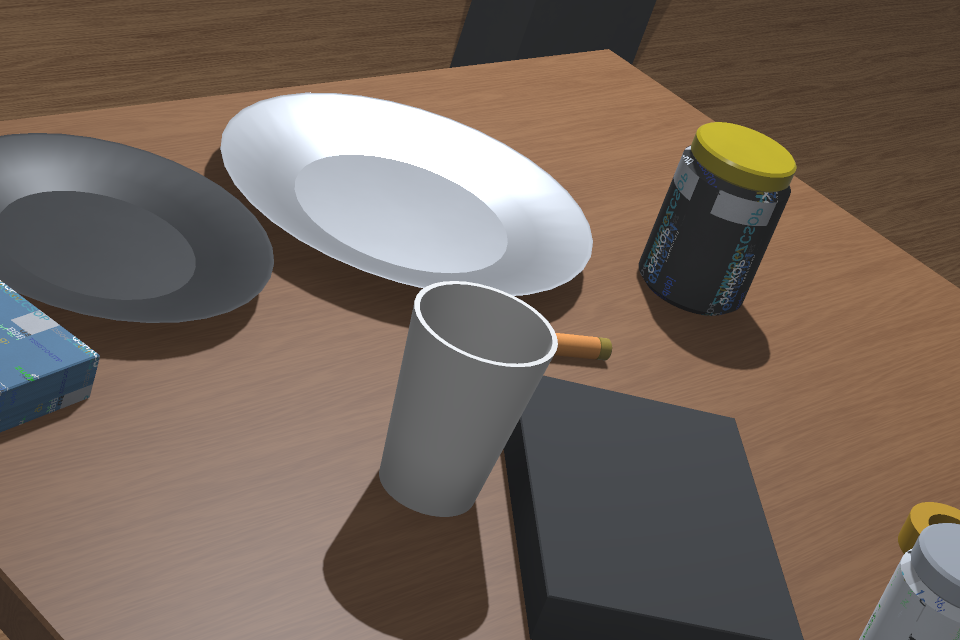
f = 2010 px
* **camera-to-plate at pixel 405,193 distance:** 55.8 in.
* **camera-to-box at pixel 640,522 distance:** 43.7 in.
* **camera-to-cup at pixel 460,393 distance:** 41.6 in.
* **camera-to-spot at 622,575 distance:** 41.9 in.
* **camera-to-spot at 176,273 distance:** 48.6 in.
